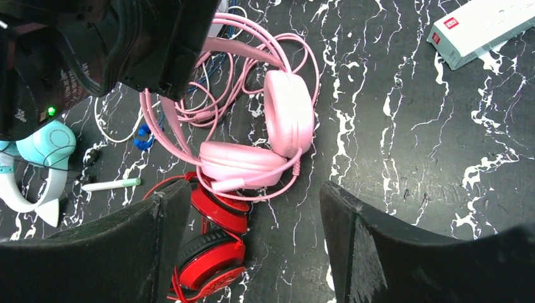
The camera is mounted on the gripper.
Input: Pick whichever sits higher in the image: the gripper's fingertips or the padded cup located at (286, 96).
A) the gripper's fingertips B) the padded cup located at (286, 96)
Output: B
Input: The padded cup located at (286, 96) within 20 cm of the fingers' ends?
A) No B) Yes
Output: B
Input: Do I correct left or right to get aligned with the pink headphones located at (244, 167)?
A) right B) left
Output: B
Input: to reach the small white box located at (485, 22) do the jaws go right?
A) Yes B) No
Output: A
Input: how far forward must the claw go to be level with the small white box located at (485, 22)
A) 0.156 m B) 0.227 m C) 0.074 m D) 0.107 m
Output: B
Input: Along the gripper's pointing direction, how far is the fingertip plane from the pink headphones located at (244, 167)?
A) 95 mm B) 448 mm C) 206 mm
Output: A
